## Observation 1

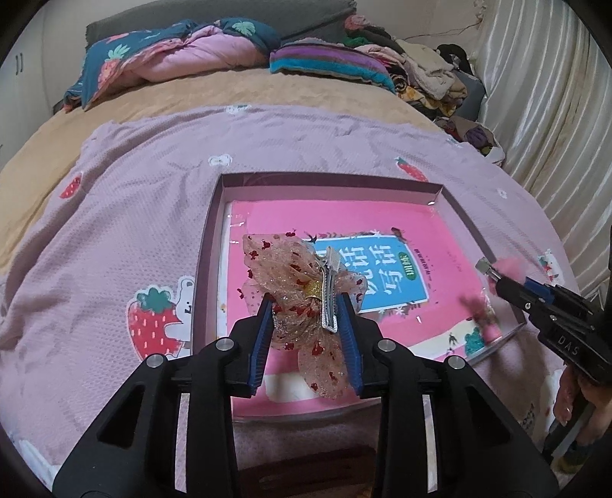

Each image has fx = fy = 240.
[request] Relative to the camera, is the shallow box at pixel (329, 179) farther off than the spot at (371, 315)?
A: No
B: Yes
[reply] B
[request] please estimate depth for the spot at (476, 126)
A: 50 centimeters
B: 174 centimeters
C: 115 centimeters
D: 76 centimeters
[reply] C
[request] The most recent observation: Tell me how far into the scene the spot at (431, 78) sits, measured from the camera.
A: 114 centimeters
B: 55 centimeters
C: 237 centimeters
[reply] A
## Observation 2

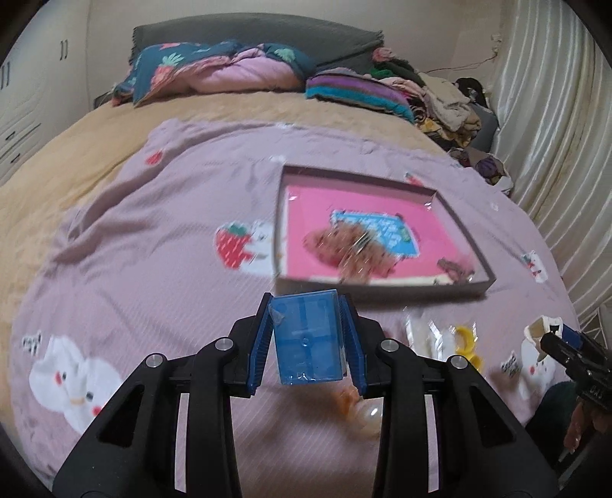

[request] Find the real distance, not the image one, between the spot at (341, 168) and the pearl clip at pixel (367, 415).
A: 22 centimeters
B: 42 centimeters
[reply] B
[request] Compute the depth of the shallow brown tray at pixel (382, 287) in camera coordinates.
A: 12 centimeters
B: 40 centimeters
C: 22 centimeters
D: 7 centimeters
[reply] C
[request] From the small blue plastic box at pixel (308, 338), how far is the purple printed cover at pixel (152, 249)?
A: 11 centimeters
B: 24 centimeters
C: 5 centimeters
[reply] B
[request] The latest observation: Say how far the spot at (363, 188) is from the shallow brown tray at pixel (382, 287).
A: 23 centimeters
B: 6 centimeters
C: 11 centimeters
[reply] A
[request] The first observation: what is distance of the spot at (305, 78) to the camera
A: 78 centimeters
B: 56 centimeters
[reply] A
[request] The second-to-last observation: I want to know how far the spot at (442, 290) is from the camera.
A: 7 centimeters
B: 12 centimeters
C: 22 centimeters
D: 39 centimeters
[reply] C
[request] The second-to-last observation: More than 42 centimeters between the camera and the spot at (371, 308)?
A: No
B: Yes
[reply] A
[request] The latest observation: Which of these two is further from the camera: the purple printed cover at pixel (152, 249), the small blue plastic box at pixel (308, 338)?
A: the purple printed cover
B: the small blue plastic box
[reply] A
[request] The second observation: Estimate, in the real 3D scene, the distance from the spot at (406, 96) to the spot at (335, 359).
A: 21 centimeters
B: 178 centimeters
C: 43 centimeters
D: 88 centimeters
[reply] B
